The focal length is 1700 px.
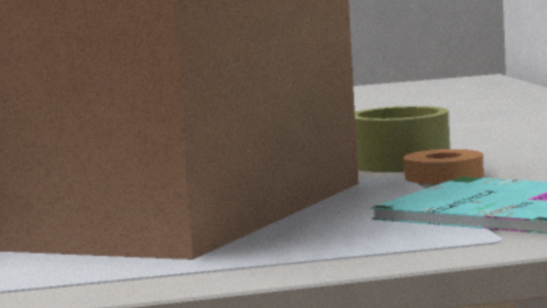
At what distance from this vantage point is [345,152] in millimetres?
1450

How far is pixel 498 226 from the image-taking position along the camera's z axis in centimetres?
124.8

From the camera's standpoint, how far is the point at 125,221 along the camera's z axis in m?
1.232

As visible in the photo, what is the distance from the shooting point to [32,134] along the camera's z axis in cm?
125.5

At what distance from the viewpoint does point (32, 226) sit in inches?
49.93

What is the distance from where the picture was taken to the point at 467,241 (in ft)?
3.982

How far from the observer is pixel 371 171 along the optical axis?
60.70 inches

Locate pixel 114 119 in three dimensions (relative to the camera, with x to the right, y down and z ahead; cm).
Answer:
(-11.4, -2.4, 122.1)

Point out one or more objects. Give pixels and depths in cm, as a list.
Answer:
- book (535, 207): 127.2 cm

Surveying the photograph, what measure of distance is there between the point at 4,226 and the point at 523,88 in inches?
37.77

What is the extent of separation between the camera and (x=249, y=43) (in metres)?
1.287

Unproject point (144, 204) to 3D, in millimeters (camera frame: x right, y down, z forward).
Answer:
(-92, 36, 1222)
